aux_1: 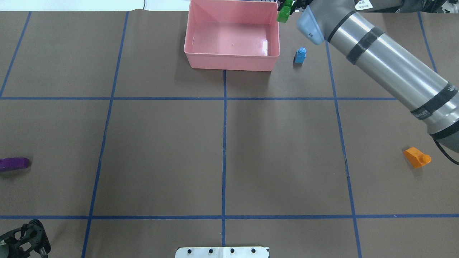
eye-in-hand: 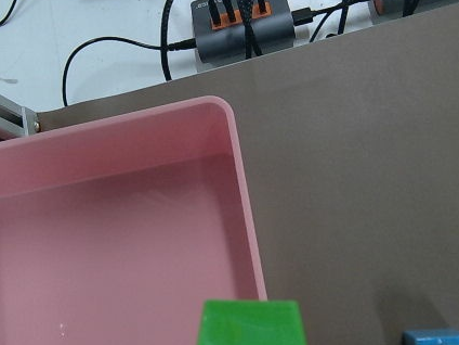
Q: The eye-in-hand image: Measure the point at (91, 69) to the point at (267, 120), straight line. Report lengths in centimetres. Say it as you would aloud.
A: Twenty-four centimetres
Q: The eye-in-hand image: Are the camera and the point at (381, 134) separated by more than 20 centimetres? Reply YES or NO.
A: YES
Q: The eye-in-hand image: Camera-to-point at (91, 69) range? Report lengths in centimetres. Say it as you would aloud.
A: Fifty-three centimetres
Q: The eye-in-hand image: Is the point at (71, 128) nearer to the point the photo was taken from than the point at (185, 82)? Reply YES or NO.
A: YES
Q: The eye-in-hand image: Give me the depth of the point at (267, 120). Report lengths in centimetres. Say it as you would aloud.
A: Thirty-eight centimetres
